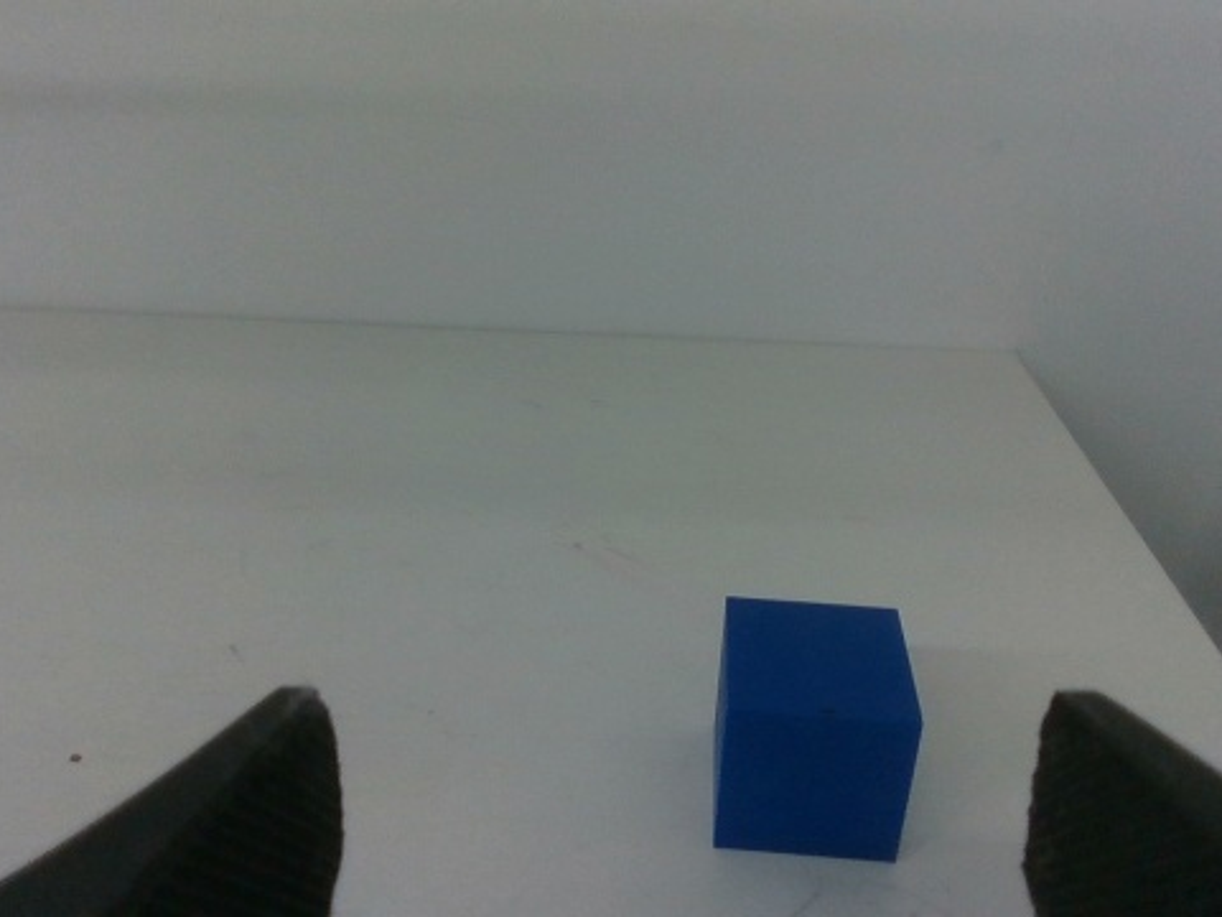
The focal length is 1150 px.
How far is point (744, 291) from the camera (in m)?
0.638
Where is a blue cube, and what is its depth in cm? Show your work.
Pixel: (818, 727)
Opposite edges: (809, 854), (827, 605)
Apparent size = √((827 - 809)² + (854 - 605)²) = 250 px
Actual size ≈ 6.7 cm
Depth = focal length × actual size / apparent size = 1150 × 6.7 / 250 = 30.8 cm
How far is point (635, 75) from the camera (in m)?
0.587
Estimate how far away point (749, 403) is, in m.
0.576
